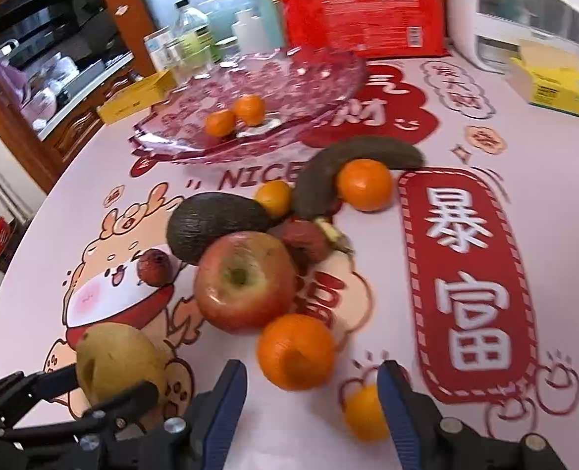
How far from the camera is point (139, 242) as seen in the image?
28.9 cm

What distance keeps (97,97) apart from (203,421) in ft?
5.999

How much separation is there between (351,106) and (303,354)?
324mm

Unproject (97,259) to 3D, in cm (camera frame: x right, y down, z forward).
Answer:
(-22.0, 1.8, 29.5)

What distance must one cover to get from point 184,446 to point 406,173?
0.878ft

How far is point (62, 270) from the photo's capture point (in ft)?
1.012

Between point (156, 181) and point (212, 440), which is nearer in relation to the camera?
point (212, 440)

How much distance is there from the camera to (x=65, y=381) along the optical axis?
15.5 cm

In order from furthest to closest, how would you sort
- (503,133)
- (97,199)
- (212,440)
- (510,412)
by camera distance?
1. (97,199)
2. (503,133)
3. (510,412)
4. (212,440)

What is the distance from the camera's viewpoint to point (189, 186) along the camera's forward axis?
0.325 metres

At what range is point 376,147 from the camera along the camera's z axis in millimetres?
256

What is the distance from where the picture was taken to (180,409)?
0.569 feet

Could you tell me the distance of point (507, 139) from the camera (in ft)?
0.904

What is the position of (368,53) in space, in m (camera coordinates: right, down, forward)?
(0.128, -0.327, 0.451)

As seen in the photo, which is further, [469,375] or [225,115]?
[225,115]

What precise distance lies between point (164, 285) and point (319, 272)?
13.4 cm

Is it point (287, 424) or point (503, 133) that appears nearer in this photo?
point (287, 424)

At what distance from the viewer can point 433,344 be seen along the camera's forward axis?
0.544 ft

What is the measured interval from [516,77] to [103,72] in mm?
1894

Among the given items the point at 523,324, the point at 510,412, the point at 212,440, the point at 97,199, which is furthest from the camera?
the point at 97,199

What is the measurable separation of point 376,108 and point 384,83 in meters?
0.085

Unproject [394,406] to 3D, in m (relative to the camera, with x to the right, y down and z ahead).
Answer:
(0.035, 0.056, 0.084)

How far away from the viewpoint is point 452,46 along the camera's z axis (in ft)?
1.620
